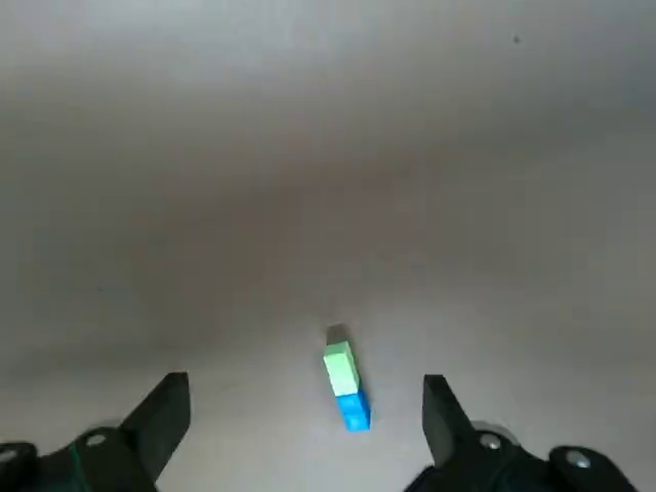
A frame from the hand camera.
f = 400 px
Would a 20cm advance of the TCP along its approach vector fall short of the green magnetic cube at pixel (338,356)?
no

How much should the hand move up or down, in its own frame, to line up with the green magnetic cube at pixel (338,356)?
down 5.8cm

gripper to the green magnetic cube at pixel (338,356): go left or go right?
right

